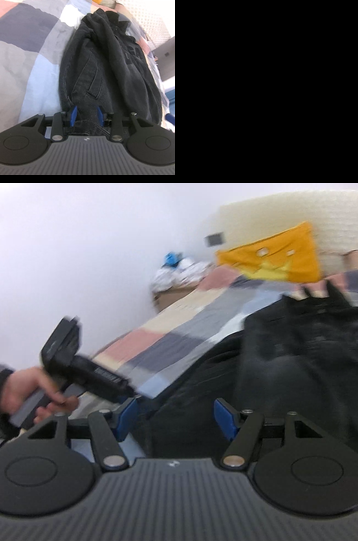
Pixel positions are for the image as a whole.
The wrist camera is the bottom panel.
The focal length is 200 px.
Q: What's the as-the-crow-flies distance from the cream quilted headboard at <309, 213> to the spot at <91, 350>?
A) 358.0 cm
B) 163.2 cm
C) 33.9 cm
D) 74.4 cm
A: B
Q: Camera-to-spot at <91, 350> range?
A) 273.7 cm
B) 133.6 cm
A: B
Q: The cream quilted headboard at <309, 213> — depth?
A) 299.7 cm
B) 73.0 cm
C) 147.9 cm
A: B
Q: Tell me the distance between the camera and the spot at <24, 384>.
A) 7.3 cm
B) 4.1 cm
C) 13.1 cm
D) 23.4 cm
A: D
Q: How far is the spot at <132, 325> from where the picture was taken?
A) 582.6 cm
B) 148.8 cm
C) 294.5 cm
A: B
